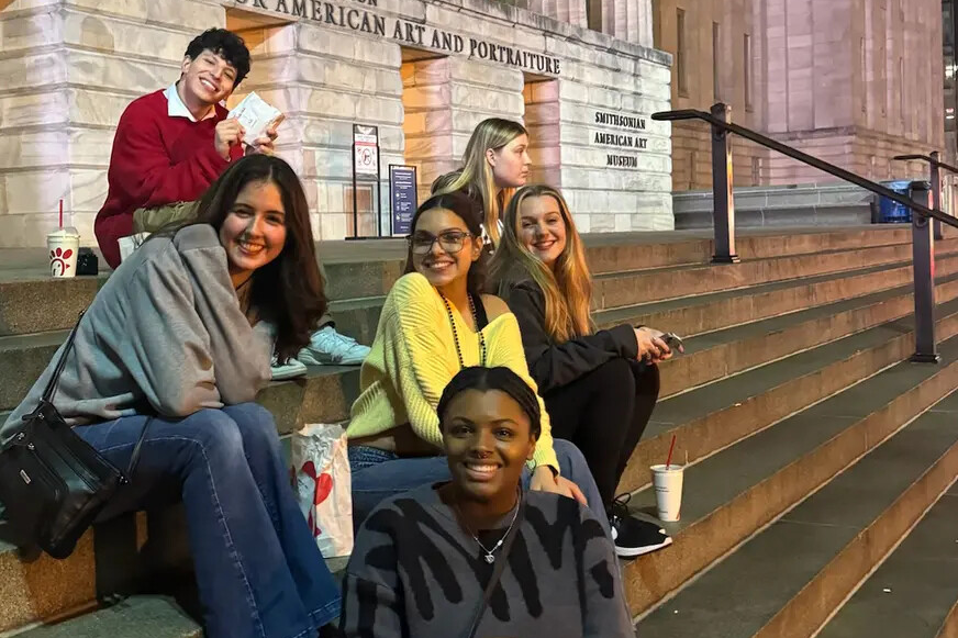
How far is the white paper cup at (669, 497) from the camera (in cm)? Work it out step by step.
Endpoints: (667, 464), (670, 523)
Physical span ≈ 21.3 cm
Span in the image = √((670 − 667)² + (523 − 464)²) = 59 px
Focal length ≈ 1240 px
Distance from the camera = focal length × physical span ÷ span in the image = 1240 × 21.3 ÷ 59 = 447.7 cm
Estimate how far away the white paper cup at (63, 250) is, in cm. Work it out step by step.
Endpoints: (63, 228), (63, 278)
Physical span ≈ 22.2 cm
Span in the image = 278 − 228 = 50 px
Distance from the camera = focal length × physical span ÷ span in the image = 1240 × 22.2 ÷ 50 = 550.6 cm
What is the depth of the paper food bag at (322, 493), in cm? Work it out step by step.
Endpoints: (314, 423), (331, 562)
Physical span ≈ 38.8 cm
Span in the image = √((331 − 314)² + (562 − 423)²) = 140 px
Distance from the camera = focal length × physical span ÷ span in the image = 1240 × 38.8 ÷ 140 = 343.7 cm
